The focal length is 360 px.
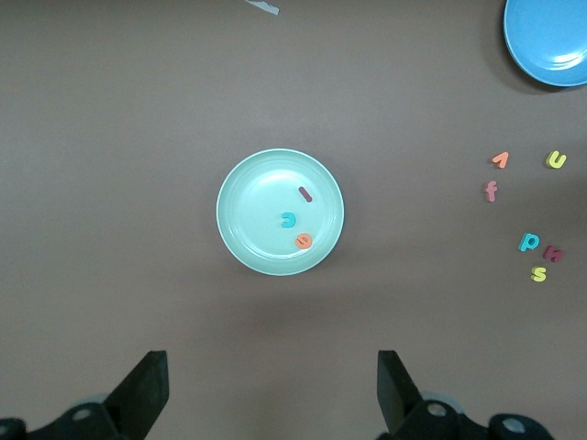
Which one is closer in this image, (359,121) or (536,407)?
(359,121)

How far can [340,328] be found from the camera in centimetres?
60.0

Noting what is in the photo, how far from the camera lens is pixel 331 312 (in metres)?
0.596

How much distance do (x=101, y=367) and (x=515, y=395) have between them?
2.371 feet

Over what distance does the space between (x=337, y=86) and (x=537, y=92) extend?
31.3 cm

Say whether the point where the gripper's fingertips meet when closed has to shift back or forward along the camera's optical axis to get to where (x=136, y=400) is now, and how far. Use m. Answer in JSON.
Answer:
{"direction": "back", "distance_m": 0.044}

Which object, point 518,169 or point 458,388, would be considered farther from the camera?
point 458,388

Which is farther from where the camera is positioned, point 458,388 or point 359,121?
point 458,388

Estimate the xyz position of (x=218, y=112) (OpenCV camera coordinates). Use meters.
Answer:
(-0.122, -0.175, 0.555)

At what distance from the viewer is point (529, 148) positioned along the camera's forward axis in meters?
0.561

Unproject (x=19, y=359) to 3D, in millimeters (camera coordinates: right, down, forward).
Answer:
(-477, 234, 608)

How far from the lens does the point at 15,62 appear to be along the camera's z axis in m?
0.546

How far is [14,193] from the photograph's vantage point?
57.2cm

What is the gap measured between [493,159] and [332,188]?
262 millimetres

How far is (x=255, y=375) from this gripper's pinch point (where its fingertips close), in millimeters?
492

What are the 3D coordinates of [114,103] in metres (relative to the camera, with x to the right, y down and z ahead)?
(-0.286, -0.190, 0.553)

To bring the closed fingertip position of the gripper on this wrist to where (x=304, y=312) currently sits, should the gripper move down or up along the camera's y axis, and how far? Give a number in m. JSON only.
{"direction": "down", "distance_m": 0.085}

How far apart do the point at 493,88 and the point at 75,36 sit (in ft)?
2.138

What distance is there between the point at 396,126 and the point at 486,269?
0.922ft

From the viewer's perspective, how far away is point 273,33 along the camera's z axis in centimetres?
54.0

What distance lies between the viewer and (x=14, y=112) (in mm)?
555

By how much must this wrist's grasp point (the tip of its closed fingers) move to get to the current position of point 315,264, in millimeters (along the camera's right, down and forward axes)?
(40, 1, 395)

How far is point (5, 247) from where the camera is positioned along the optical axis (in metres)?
0.583

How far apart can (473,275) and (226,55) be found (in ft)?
1.748

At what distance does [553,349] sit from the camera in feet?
1.982
